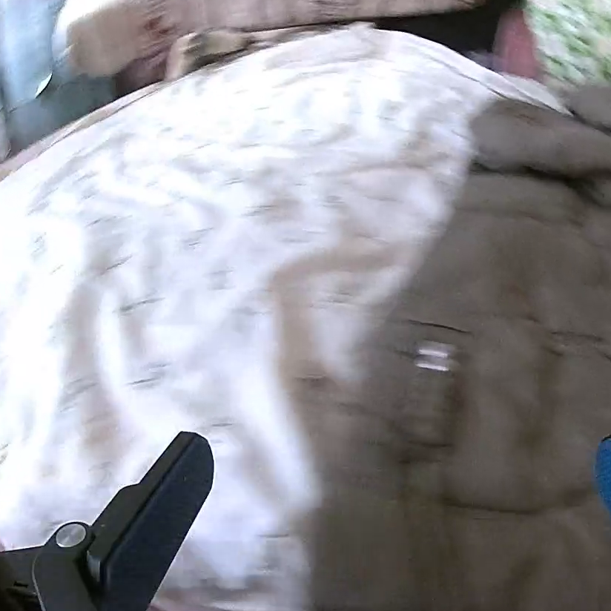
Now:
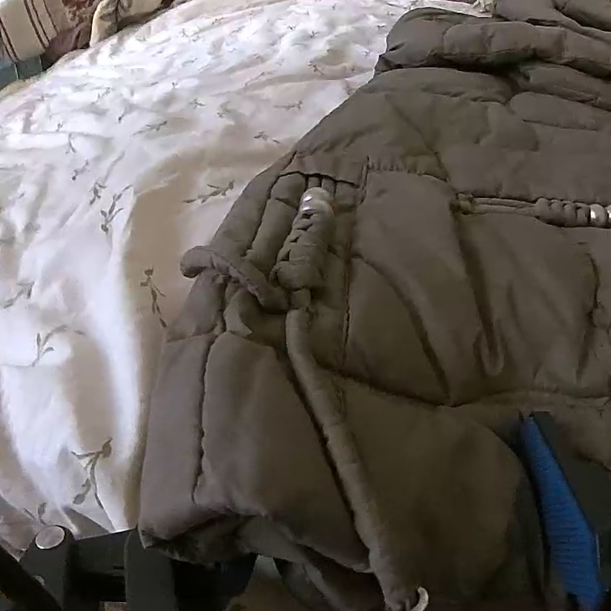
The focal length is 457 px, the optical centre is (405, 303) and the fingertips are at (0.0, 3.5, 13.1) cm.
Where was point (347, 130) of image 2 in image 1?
[455, 269]
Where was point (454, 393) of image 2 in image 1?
[541, 506]
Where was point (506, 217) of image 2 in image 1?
[582, 356]
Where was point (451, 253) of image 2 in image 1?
[542, 398]
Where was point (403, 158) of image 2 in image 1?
[501, 298]
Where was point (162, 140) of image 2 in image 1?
[277, 229]
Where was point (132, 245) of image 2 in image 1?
[279, 355]
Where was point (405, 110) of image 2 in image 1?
[502, 245]
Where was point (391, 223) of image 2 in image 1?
[496, 375]
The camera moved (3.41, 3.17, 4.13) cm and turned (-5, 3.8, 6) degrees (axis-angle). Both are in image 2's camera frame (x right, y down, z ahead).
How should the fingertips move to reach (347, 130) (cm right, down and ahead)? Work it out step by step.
Match in image 1: (455, 269)
Lens distortion: too large to triangulate
Depth by eye ≈ 18.9 cm
Right of the camera ≈ -2.5 cm
Down from the camera ≈ -7.6 cm
From the fingertips = (right, down, depth) − fingertips = (-2.5, -7.6, 18.9) − (0.0, 3.5, 13.1) = (-2.5, -11.1, 5.8) cm
Between the fingers? no
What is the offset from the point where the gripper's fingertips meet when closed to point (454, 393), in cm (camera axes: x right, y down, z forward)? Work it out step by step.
Match in image 1: (541, 506)
Lens distortion: too large to triangulate
Depth by eye ≈ 11.3 cm
Right of the camera = (x − centre x) × depth / focal length = (454 − 405) × 11.3 / 457 = 1.2 cm
Down from the camera = (y − centre y) × depth / focal length = (393 − 303) × 11.3 / 457 = 2.2 cm
From the fingertips = (right, down, depth) − fingertips = (1.2, 2.2, 11.3) − (0.0, 3.5, 13.1) = (1.2, -1.3, -1.8) cm
Between the fingers? maybe
